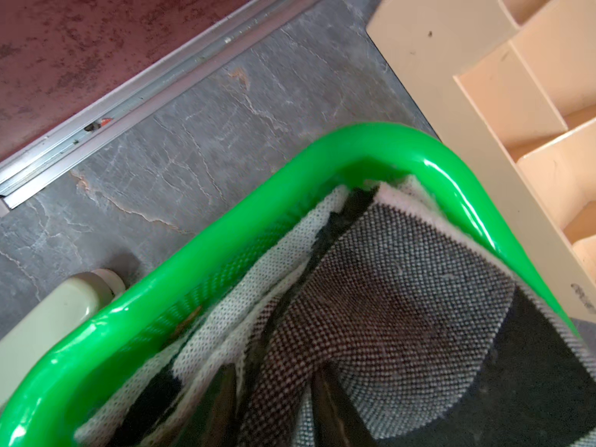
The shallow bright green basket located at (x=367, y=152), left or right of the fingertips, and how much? The lateral move that lines the hand up with the shallow bright green basket located at (x=367, y=152) is 48 mm right.
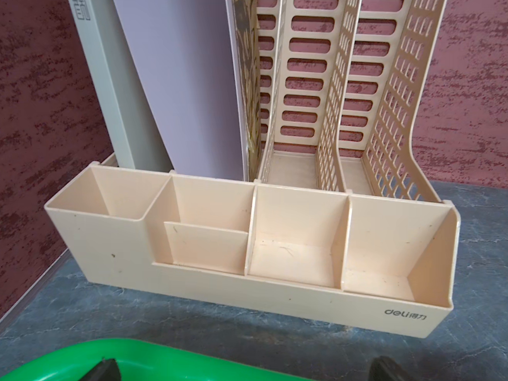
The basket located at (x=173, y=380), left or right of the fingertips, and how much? The lateral move that lines the hand up with the basket located at (x=173, y=380) is 32 mm left.
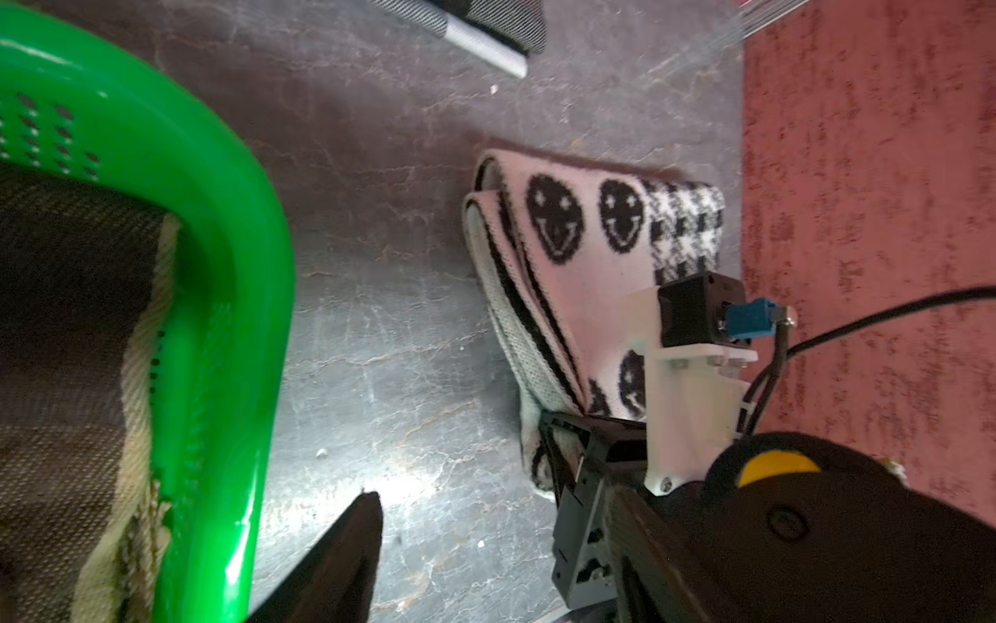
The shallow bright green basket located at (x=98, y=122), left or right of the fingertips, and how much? The lateral move that lines the hand up with the shallow bright green basket located at (x=98, y=122) is 125 mm left.
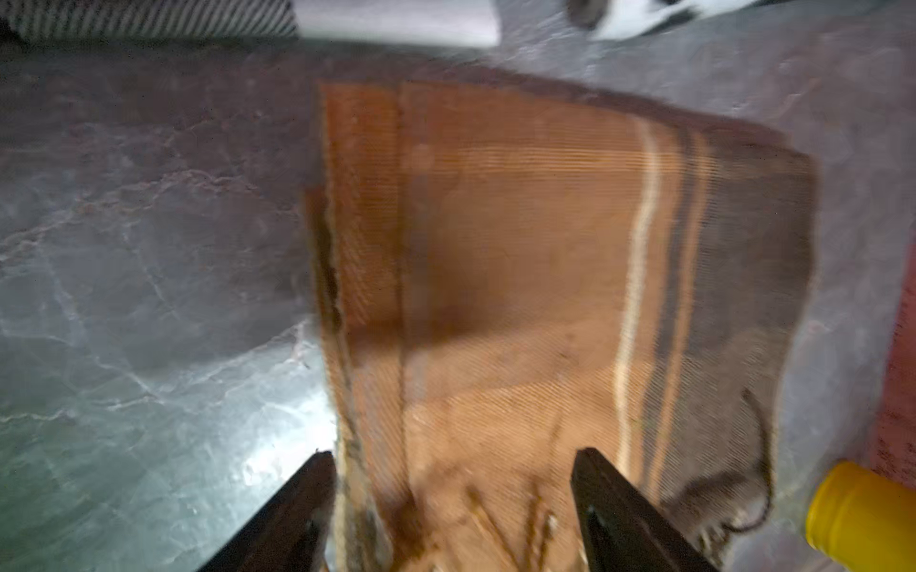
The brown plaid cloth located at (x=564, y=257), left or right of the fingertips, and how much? The lateral move that lines the hand up with the brown plaid cloth located at (x=564, y=257) is 45 mm right.
